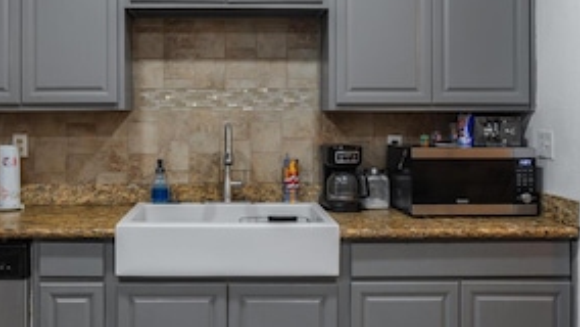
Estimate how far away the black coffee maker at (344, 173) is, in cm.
291.8
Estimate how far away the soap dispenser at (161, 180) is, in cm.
305.5
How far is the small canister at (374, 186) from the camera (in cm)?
302.5
